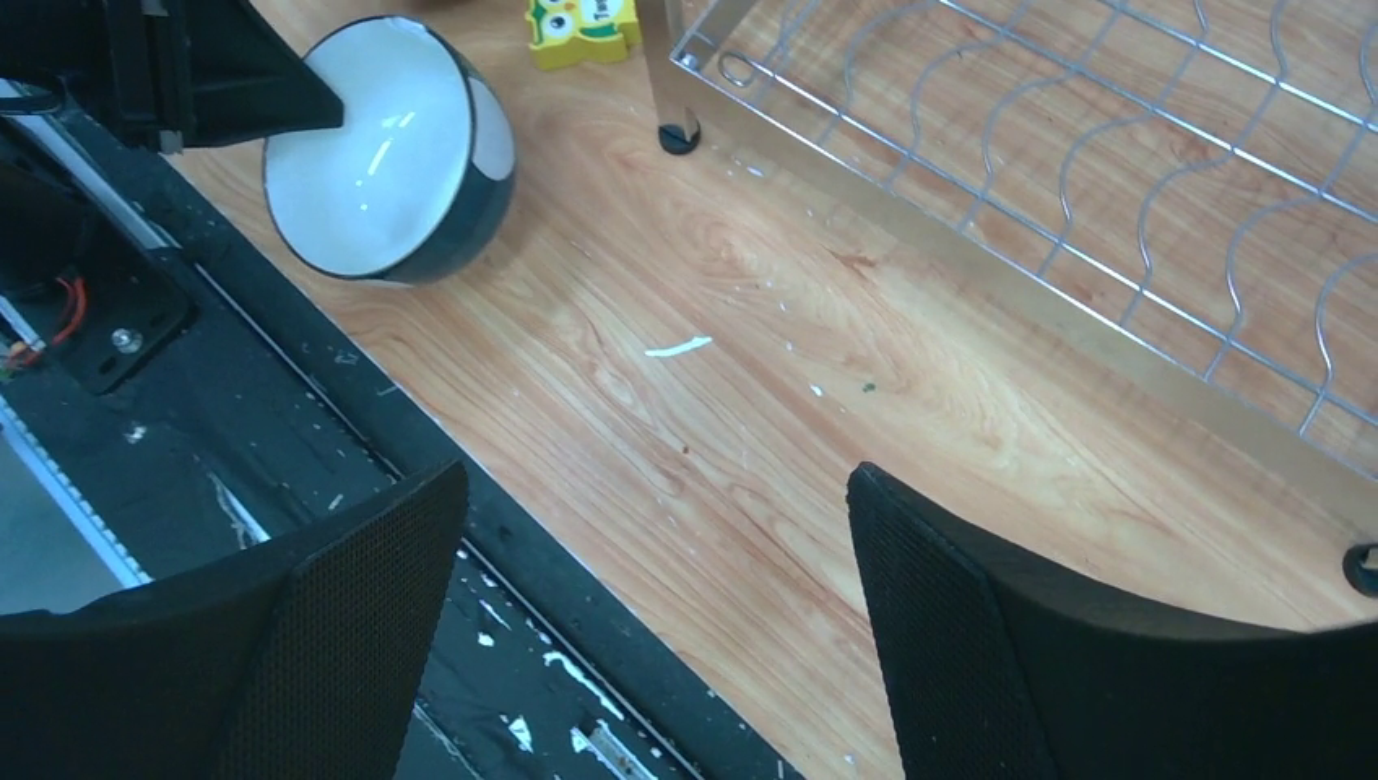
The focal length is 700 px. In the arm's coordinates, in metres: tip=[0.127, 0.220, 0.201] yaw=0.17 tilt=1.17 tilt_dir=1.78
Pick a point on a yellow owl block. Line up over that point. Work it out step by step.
Yellow owl block: pixel (595, 31)
Going straight down, the gripper lands at: (712, 546)
Offset right in the image ≈ -0.060 m
Offset up in the image ≈ 0.278 m
Image right, in the arm's axes = (cos(yaw), sin(yaw)) = (cos(0.17), sin(0.17)) = (0.986, 0.169)
Image up, in the arm's axes = (-sin(yaw), cos(yaw)) = (-0.169, 0.986)
Move = offset right * image right + offset up * image up = -0.060 * (0.986, 0.169) + 0.278 * (-0.169, 0.986) = (-0.106, 0.264) m
Target = tip + move = (0.127, 0.220) + (-0.106, 0.264) = (0.021, 0.484) m
Length of the move = sqrt((-0.106)^2 + 0.264^2) = 0.284 m
Lined up already (within 0.02 m)? 0.284 >= 0.02, so no
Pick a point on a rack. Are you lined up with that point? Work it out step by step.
Rack: pixel (1117, 147)
Going straight down, the gripper lands at: (712, 546)
Offset right in the image ≈ 0.214 m
Offset up in the image ≈ 0.201 m
Image right, in the arm's axes = (cos(yaw), sin(yaw)) = (cos(0.17), sin(0.17)) = (0.986, 0.169)
Image up, in the arm's axes = (-sin(yaw), cos(yaw)) = (-0.169, 0.986)
Move = offset right * image right + offset up * image up = 0.214 * (0.986, 0.169) + 0.201 * (-0.169, 0.986) = (0.177, 0.234) m
Target = tip + move = (0.127, 0.220) + (0.177, 0.234) = (0.304, 0.454) m
Length of the move = sqrt(0.177^2 + 0.234^2) = 0.293 m
Lined up (within 0.02 m)? 0.293 >= 0.02, so no
